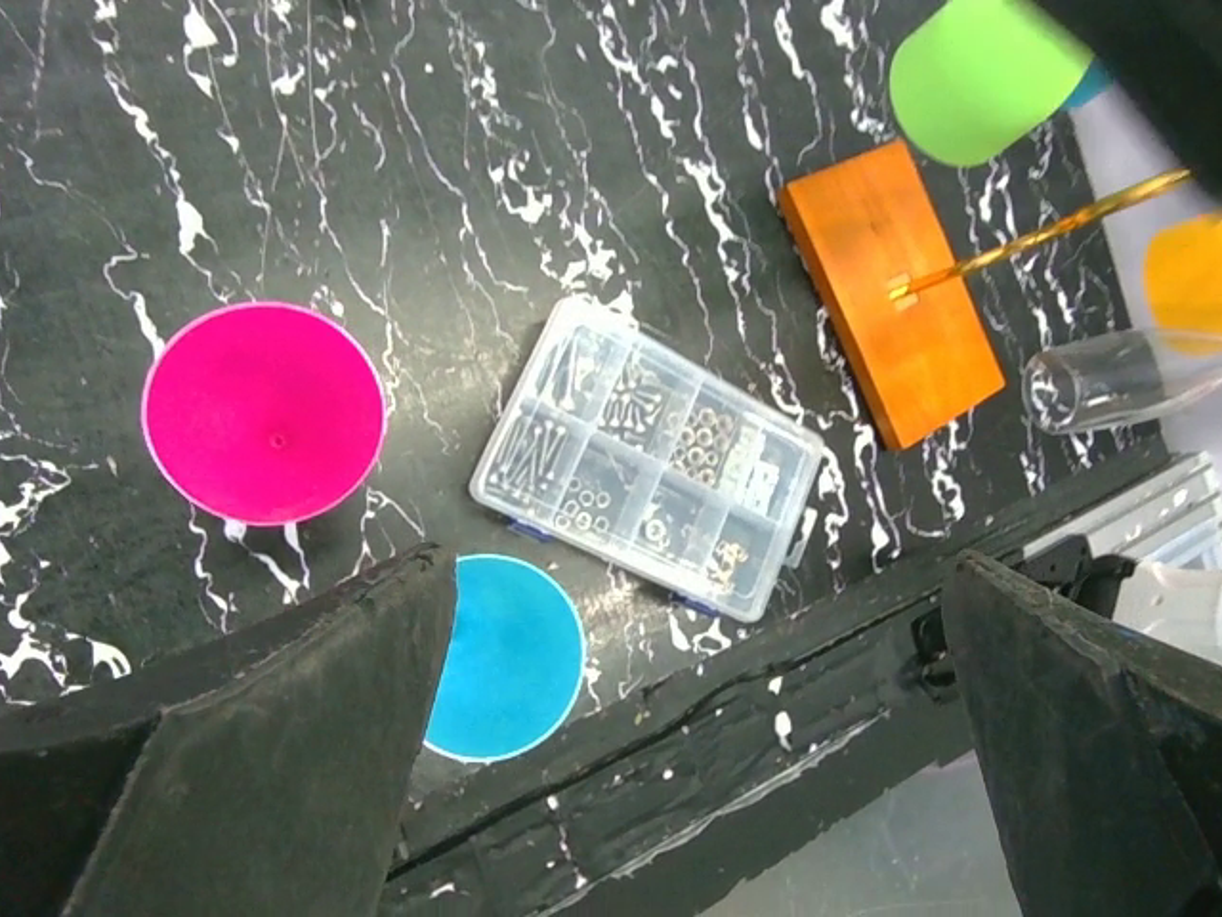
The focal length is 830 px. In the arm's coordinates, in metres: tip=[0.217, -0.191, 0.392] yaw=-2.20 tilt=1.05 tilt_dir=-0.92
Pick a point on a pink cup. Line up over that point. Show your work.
Pink cup: pixel (266, 400)
Going straight down, the gripper lands at: (415, 556)
Gap right in the picture ≈ -0.080 m
Gap up in the picture ≈ 0.071 m
Picture right, in the arm's axes = (cos(yaw), sin(yaw)) = (cos(-2.20), sin(-2.20)) = (-0.589, -0.808)
Picture up, in the arm's axes = (-sin(yaw), cos(yaw)) = (0.808, -0.589)
Move = gap right × picture right + gap up × picture up = -0.080 × (-0.589, -0.808) + 0.071 × (0.808, -0.589) = (0.104, 0.023) m
New position = tip + move = (0.217, -0.191) + (0.104, 0.023) = (0.321, -0.168) m
Length of the move = √(0.104² + 0.023²) = 0.107 m
Lined up before moving (within 0.02 m)? 0.107 ≥ 0.02, so no
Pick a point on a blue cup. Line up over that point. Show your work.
Blue cup: pixel (512, 667)
Going straight down, the gripper lands at: (415, 556)
Gap right in the picture ≈ 0.026 m
Gap up in the picture ≈ -0.049 m
Picture right, in the arm's axes = (cos(yaw), sin(yaw)) = (cos(-2.20), sin(-2.20)) = (-0.589, -0.808)
Picture up, in the arm's axes = (-sin(yaw), cos(yaw)) = (0.808, -0.589)
Move = gap right × picture right + gap up × picture up = 0.026 × (-0.589, -0.808) + (-0.049) × (0.808, -0.589) = (-0.055, 0.008) m
New position = tip + move = (0.217, -0.191) + (-0.055, 0.008) = (0.162, -0.183) m
Length of the move = √((-0.055)² + 0.008²) = 0.056 m
Lined up before moving (within 0.02 m)? 0.056 ≥ 0.02, so no
